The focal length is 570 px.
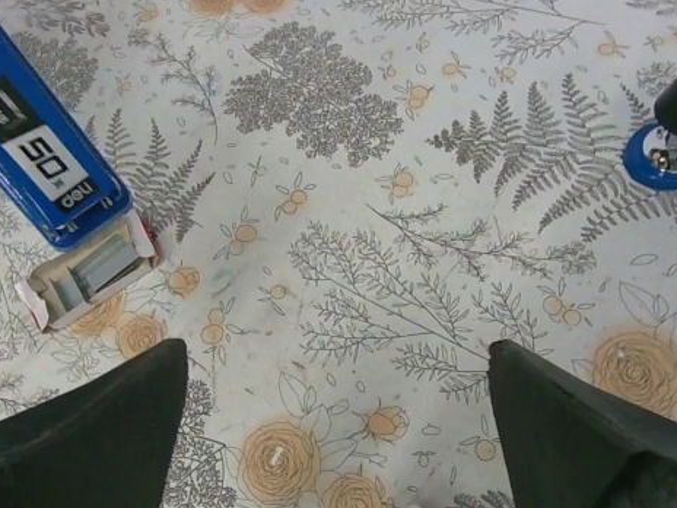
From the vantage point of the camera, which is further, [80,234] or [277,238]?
[277,238]

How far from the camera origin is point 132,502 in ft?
0.359

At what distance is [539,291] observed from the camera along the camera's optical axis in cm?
28.0

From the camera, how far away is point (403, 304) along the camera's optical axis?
0.956ft

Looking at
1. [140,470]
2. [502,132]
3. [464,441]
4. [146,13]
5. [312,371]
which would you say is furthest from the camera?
[146,13]

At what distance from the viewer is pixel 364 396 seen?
10.86 inches

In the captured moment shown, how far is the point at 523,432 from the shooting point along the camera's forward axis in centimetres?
12.0

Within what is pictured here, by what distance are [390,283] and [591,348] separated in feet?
0.333

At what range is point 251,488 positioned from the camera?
268mm

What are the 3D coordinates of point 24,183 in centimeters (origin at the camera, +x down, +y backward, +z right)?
(-2.0, -16.5, -9.1)

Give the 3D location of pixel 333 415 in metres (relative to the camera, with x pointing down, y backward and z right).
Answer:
(0.079, -0.275, -0.002)

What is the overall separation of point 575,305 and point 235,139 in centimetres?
21.9

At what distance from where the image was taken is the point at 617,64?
1.065 ft

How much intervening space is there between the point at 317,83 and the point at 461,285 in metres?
0.162

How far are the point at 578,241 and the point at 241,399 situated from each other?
188 millimetres

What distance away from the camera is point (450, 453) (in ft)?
0.842

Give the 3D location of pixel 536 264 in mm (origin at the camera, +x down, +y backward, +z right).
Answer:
(6, -286, 99)

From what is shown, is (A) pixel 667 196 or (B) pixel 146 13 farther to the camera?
(B) pixel 146 13

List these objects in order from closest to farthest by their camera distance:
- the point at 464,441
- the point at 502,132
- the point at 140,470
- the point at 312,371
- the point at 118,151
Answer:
the point at 140,470, the point at 464,441, the point at 312,371, the point at 502,132, the point at 118,151

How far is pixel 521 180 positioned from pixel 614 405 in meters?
0.225

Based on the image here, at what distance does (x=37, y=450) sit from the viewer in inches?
3.06

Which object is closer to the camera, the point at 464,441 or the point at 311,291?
the point at 464,441

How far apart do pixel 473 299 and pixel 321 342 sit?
0.261ft
